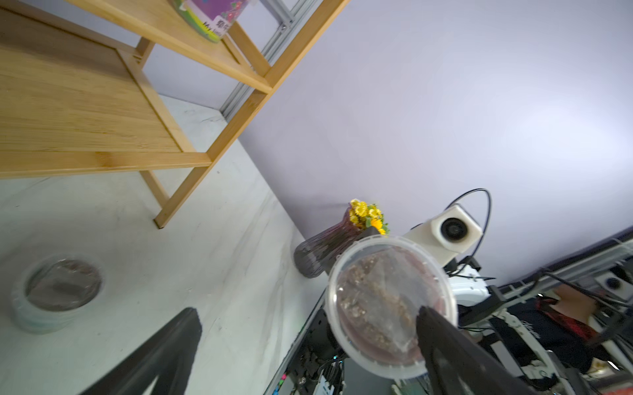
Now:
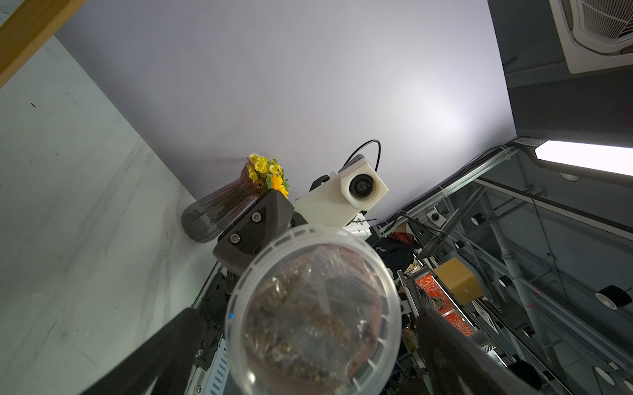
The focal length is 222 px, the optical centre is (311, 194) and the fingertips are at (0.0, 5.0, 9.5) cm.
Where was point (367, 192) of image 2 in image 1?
[459, 235]
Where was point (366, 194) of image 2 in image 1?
[459, 237]
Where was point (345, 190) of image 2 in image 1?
[436, 231]
